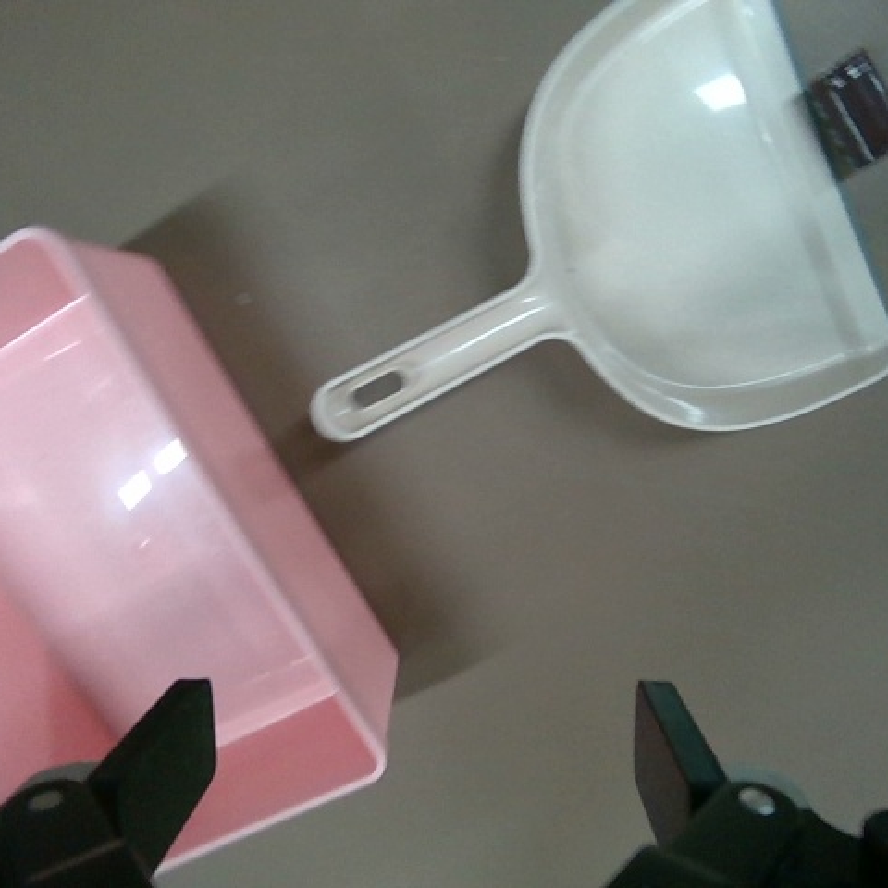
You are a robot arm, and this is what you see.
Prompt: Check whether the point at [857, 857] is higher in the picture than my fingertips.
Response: No.

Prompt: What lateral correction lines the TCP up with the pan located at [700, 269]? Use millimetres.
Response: 137 mm to the right.

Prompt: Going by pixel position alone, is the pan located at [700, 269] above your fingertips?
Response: Yes.

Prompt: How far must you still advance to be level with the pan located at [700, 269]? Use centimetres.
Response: Approximately 24.5 cm.

